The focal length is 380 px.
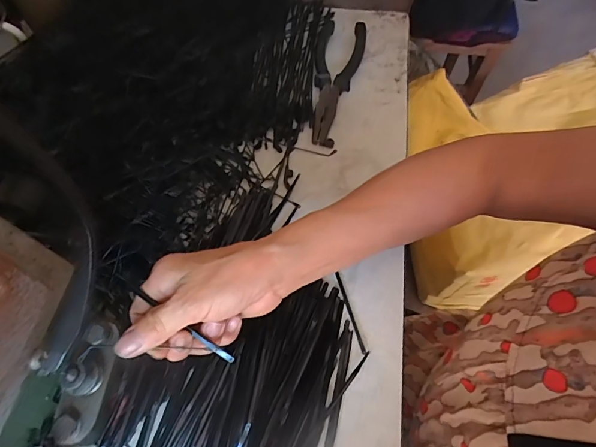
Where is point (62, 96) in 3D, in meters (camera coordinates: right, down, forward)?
(-0.231, -0.124, 0.376)

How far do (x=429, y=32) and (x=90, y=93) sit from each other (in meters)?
0.92

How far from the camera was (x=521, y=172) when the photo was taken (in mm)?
277

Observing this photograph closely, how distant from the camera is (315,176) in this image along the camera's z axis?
1.290 feet

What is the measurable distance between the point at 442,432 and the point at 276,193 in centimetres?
24.2

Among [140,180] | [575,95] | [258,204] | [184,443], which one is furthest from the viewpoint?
[575,95]

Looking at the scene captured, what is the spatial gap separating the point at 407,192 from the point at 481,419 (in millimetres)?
156

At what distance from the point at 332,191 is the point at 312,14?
26.0 centimetres

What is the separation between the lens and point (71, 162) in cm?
34.0

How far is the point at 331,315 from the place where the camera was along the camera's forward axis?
12.78 inches

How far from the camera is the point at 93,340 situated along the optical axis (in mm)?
276

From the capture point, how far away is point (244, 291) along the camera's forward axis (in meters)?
0.24

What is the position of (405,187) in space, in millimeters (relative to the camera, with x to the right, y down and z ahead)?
(81, -27, 291)

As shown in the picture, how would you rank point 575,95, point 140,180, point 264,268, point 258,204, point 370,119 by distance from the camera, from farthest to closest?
1. point 575,95
2. point 370,119
3. point 258,204
4. point 140,180
5. point 264,268

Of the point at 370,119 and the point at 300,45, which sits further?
the point at 300,45

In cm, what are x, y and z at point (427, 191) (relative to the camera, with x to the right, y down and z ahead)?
(9.7, -2.4, 28.9)

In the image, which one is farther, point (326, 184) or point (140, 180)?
point (326, 184)

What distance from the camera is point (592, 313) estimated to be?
0.20 metres

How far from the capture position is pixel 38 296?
16.7cm

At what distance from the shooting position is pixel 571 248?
241 mm

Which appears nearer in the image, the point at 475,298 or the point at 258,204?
the point at 258,204

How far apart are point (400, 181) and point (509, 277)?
702 millimetres

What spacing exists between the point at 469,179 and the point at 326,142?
162mm
